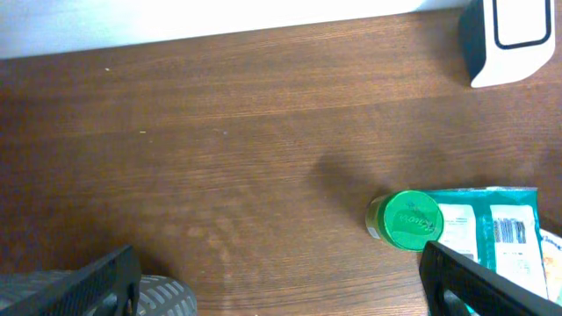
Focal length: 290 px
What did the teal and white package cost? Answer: Can't tell from the photo.
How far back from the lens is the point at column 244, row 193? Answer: 0.411 metres
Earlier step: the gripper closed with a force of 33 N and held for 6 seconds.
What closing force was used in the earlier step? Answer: 33 N
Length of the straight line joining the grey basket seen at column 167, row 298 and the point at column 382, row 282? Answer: 0.267 metres
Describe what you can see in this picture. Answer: A brown wood-grain surface holds a small round item with a green top, some teal and white packaging with a barcode, part of a white and dark blue object, and a ridged grey object at the edge, with dark gripper fingers in view.
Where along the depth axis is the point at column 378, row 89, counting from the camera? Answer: 0.436 metres
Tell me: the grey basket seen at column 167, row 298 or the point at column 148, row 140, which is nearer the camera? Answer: the grey basket seen at column 167, row 298
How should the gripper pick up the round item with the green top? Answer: Close the jaws gently around its sides and lift it straight up.
